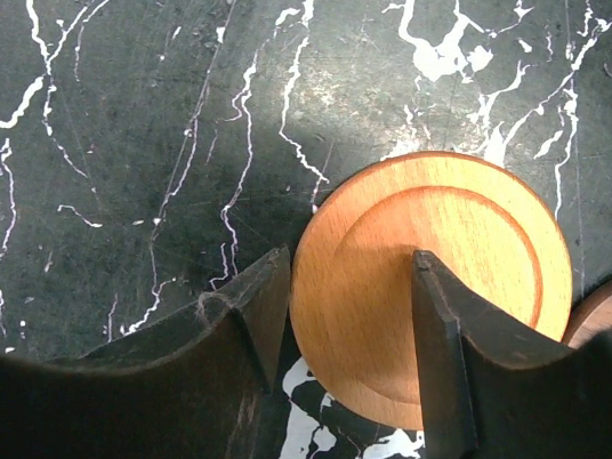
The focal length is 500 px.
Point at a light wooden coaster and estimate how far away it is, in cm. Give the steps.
Location: (441, 203)
Opposite edges: (303, 356), (542, 202)
Apparent span = sqrt((542 - 303)**2 + (356 - 202)**2) = 284 px
Physical span ~ 8.8 cm
Depth = focal length * physical span / apparent span = 500 * 8.8 / 284 = 15.5 cm
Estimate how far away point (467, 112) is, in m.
0.16
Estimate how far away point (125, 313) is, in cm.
15.1
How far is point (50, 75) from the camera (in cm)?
14.1
